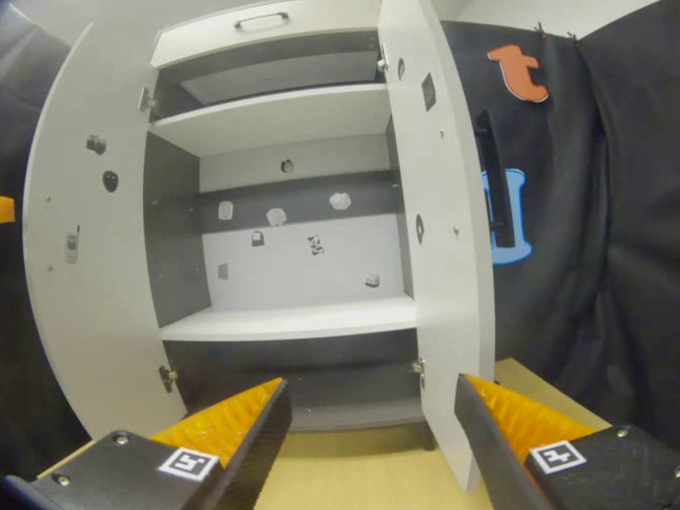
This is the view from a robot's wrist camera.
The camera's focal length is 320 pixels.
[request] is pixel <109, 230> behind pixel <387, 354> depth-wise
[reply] No.
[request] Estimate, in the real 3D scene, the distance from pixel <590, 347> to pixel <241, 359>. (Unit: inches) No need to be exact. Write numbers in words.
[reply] Forty-six inches.
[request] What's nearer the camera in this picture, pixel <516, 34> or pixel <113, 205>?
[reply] Pixel <113, 205>.
